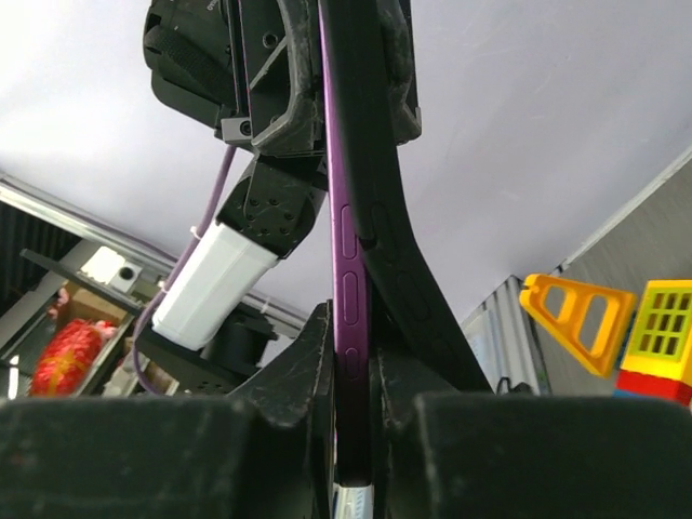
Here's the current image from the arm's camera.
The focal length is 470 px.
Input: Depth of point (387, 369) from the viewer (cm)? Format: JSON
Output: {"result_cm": 8.9}
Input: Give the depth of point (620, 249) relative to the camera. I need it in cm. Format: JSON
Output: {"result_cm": 57.0}
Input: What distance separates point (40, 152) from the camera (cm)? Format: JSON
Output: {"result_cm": 74.8}
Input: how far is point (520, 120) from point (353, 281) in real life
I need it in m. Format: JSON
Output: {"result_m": 0.597}
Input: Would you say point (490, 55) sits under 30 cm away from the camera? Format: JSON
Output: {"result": false}
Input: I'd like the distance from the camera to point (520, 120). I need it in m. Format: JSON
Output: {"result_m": 0.616}
